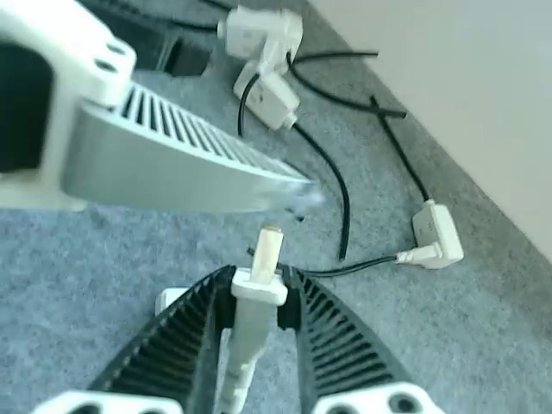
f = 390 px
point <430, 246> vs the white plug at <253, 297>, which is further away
Point <430, 246>
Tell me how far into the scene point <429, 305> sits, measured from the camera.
31.2 cm
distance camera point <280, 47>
29.8 cm
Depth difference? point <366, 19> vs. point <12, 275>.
22.2 cm
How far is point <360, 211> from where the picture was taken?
32.4 cm
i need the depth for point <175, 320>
9.7 cm
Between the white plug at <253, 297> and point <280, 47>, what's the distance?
23.8 cm
